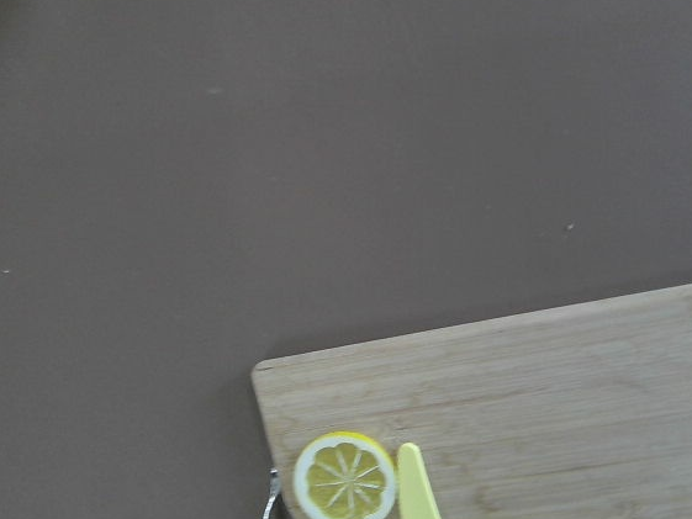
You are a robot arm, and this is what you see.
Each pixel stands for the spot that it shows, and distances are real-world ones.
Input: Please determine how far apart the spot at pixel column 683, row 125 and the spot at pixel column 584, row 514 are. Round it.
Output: Somewhere around 0.21 m.
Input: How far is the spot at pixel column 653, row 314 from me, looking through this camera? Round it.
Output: It's about 0.29 m away.
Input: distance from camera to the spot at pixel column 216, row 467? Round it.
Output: The spot at pixel column 216, row 467 sits about 0.35 m away.
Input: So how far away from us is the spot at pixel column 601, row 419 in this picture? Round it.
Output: Estimated at 0.30 m.
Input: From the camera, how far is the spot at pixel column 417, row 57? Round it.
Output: Its depth is about 0.31 m.
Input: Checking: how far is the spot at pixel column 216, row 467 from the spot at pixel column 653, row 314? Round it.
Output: About 0.26 m.
